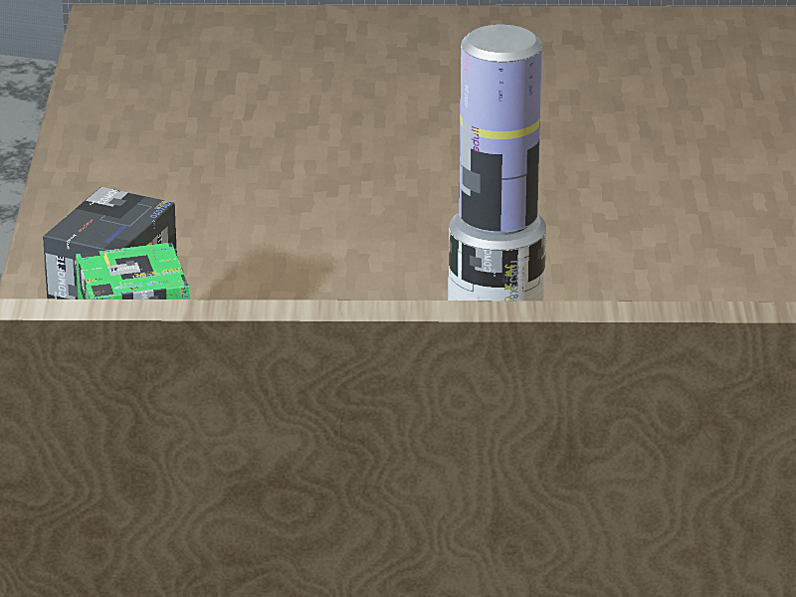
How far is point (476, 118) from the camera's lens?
1892 mm

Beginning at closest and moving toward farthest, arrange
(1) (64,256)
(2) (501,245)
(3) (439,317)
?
1. (3) (439,317)
2. (2) (501,245)
3. (1) (64,256)

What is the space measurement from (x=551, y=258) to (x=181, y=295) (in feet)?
1.802

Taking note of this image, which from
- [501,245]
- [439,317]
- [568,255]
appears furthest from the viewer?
[568,255]

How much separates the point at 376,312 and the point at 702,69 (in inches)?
62.80

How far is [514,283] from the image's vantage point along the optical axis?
193.9cm

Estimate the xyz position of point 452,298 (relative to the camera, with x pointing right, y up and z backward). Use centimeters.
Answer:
(3.7, 0.0, -196.6)

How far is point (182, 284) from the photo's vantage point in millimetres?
2095

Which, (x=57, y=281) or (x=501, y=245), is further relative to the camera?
(x=57, y=281)

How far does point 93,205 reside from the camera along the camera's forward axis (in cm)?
226.2

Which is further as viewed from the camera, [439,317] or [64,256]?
[64,256]

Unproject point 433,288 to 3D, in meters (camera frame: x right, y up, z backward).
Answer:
(0.031, 0.009, -2.511)

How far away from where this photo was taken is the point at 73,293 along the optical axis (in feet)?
7.325

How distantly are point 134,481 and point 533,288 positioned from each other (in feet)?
1.985

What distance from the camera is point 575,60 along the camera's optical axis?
292.1 cm

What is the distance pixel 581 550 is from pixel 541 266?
21.95 inches

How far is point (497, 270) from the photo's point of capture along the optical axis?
1.932 meters

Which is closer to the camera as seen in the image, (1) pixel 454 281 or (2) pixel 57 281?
(1) pixel 454 281

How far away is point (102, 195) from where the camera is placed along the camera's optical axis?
2277 mm

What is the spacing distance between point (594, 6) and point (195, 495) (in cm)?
171.5

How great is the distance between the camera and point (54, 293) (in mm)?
2241

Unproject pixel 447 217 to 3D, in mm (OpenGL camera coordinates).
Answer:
(45, 74, -2625)

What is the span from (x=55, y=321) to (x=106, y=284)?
746mm
